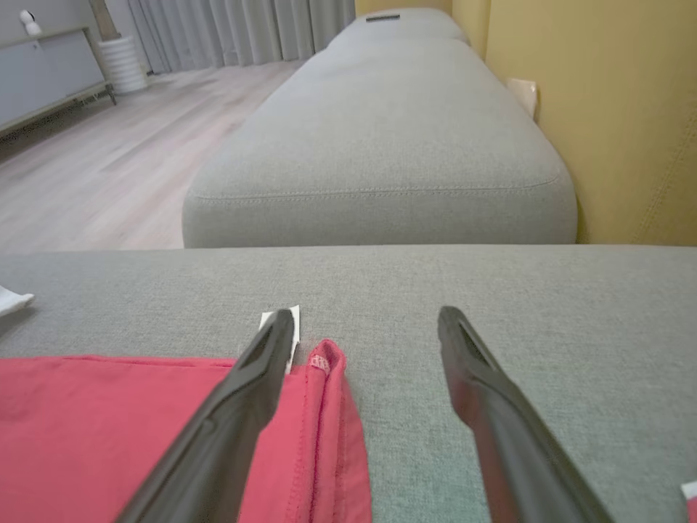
depth to the point at (355,172)	19 in
depth to the yellow wall @ (658,110)	14 in
depth to the point at (96,70)	100 in
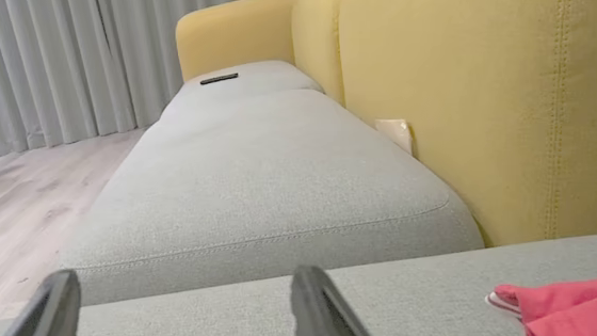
depth to the point at (420,187)	29 in
depth to the point at (301,233)	26 in
depth to the point at (108,12)	144 in
